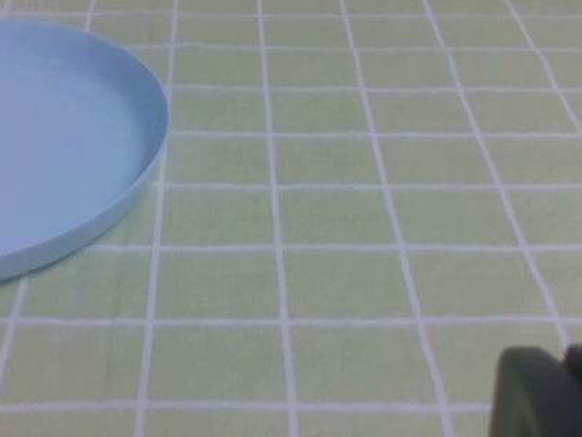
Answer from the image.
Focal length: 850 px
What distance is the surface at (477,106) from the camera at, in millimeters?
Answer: roughly 452 mm
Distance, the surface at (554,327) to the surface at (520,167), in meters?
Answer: roughly 0.104 m
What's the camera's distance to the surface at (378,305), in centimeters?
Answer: roughly 33.5 cm
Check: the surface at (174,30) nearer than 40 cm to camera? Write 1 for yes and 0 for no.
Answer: 0
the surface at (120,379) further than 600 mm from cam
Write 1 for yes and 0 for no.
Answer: 0
